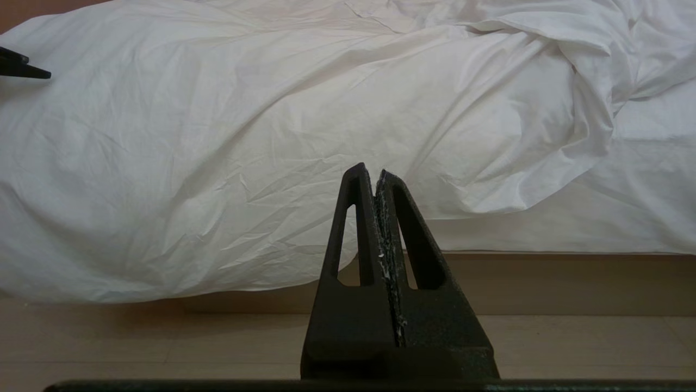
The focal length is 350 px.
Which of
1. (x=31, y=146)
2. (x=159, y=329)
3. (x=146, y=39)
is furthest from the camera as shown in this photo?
(x=159, y=329)

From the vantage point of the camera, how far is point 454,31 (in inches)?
21.65

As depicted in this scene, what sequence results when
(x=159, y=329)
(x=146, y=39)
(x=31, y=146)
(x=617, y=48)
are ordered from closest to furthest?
1. (x=617, y=48)
2. (x=31, y=146)
3. (x=146, y=39)
4. (x=159, y=329)

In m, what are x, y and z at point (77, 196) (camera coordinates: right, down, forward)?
(-0.394, -0.001, 0.506)

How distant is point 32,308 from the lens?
86.4 cm

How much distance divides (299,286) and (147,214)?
0.391m

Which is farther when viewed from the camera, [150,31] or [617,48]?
[150,31]

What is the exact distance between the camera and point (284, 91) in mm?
473

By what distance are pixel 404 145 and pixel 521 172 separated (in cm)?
17.8

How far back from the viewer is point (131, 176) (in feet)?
1.589

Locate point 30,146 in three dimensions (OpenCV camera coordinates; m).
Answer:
(-0.463, -0.074, 0.508)

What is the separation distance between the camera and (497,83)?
467 mm

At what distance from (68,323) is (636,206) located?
1200 millimetres

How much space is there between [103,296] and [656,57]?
3.078ft

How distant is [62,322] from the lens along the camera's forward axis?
0.835 metres

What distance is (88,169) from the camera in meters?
0.495

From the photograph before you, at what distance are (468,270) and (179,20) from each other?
2.537 feet

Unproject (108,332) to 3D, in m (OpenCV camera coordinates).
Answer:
(-0.564, 0.317, 0.818)

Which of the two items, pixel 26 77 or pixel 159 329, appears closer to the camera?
pixel 26 77

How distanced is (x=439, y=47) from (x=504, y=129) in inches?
5.64

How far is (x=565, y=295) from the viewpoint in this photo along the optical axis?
0.846 m

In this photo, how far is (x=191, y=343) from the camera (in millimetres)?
804
